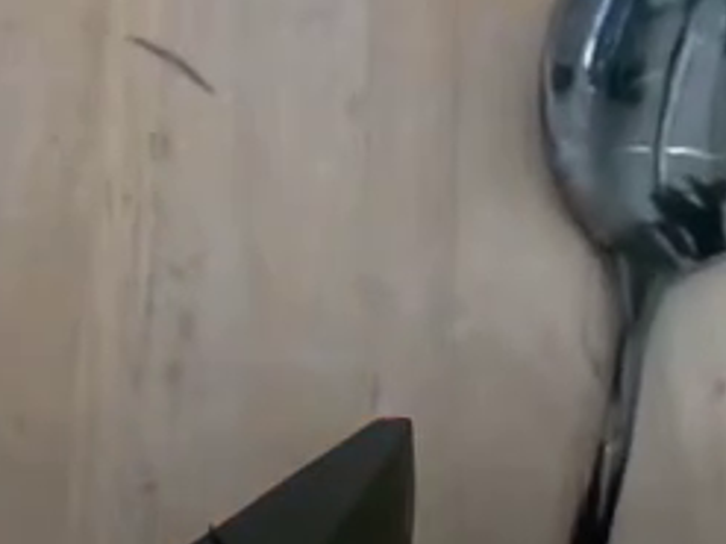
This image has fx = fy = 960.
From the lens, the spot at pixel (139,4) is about one hundred thirty-six millimetres away.
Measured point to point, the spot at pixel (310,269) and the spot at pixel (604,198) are thirty-nine millimetres apart.
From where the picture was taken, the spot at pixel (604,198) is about one hundred seventeen millimetres away.
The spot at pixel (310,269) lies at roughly one hundred twenty-seven millimetres from the camera.
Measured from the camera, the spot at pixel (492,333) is one hundred twenty-three millimetres away.
